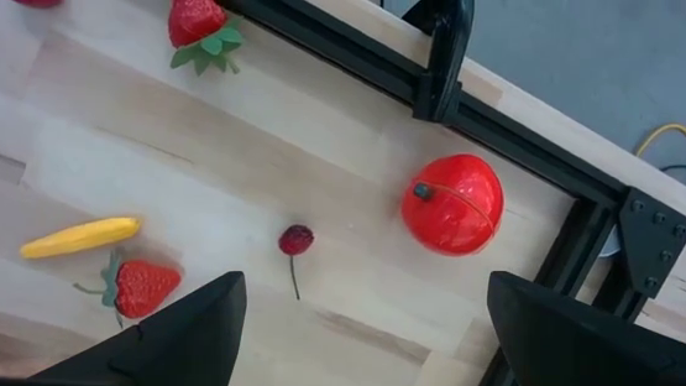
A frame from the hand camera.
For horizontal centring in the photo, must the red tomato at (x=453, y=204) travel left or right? Left.
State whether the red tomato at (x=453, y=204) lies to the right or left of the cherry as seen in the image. Right.
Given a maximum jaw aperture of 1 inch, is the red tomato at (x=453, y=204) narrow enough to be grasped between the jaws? No.
